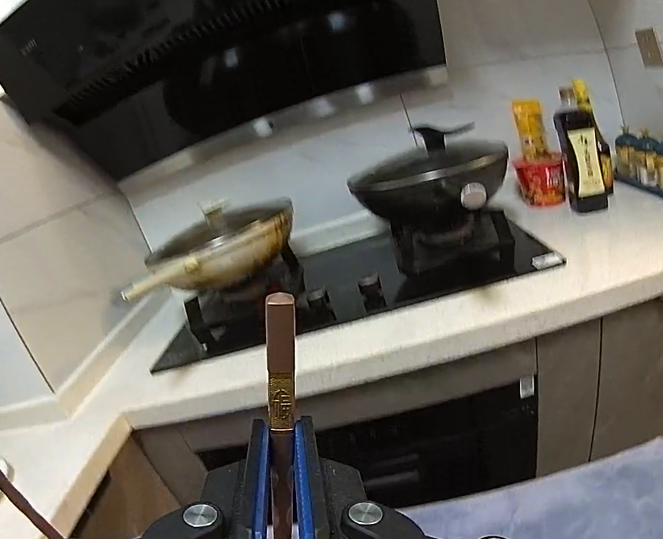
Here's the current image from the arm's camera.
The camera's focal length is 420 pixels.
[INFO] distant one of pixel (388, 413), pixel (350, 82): Pixel (350, 82).
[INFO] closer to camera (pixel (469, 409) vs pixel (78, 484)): Pixel (78, 484).
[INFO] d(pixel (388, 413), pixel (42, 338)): 63.9 centimeters.
